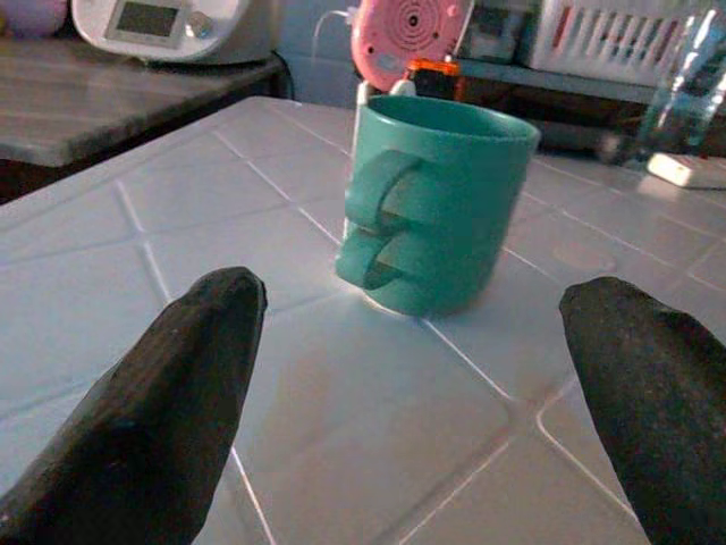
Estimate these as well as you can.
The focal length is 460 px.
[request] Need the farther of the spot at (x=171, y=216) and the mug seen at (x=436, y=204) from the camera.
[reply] The spot at (x=171, y=216)
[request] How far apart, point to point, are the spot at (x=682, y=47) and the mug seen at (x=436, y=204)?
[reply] 54.7 centimeters
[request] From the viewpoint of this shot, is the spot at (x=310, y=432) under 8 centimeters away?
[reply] No
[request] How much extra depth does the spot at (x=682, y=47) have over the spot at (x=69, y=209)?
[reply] 26.2 centimeters
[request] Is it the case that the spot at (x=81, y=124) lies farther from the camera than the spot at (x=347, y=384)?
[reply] Yes
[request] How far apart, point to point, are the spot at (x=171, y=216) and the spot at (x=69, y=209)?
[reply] 5.9 centimeters
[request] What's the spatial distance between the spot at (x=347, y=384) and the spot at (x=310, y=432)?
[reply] 2.7 centimeters
